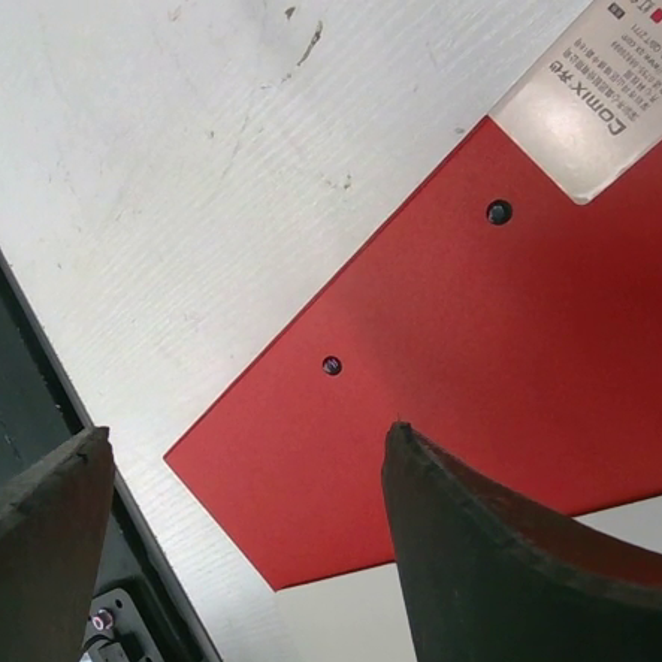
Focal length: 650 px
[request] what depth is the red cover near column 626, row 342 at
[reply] 7.8 inches
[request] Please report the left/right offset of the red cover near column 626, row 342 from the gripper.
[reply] 4.6 inches right
